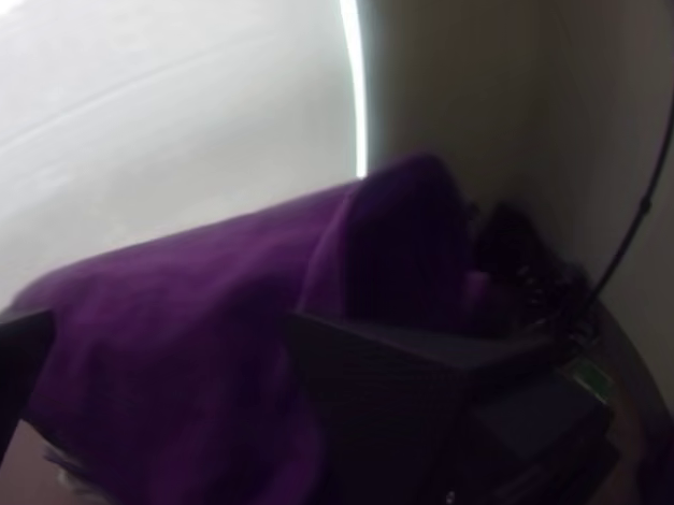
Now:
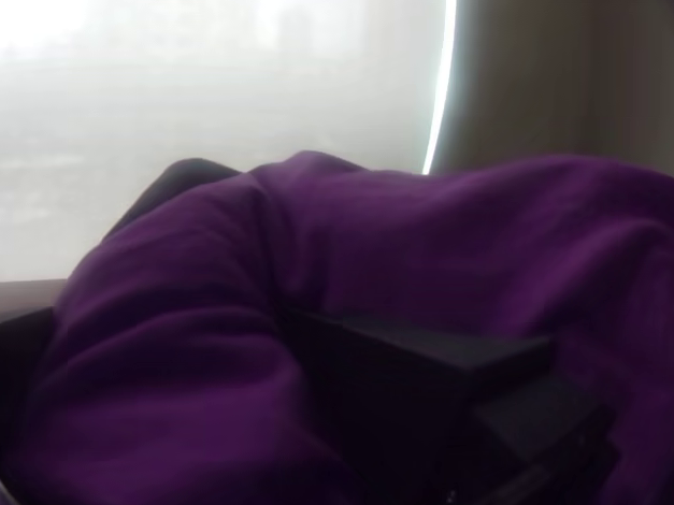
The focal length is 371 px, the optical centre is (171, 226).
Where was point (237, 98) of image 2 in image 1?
[172, 138]
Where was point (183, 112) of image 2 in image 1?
[133, 169]
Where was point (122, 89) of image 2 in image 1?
[79, 174]
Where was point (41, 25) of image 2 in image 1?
out of view
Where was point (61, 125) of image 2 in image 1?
[48, 217]
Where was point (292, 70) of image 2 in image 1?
[211, 93]
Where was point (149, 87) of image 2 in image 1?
[99, 163]
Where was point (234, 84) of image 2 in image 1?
[165, 129]
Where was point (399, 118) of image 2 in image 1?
[332, 80]
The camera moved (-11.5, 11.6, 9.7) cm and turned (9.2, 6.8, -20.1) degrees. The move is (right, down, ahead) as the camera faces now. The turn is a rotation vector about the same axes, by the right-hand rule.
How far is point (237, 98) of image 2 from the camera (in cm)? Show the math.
In image 1: (172, 138)
Lens distortion: too large to triangulate
Depth ≈ 44.3 cm
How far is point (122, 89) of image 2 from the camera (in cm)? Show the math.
In image 1: (79, 174)
Lens distortion: too large to triangulate
Depth ≈ 41.2 cm
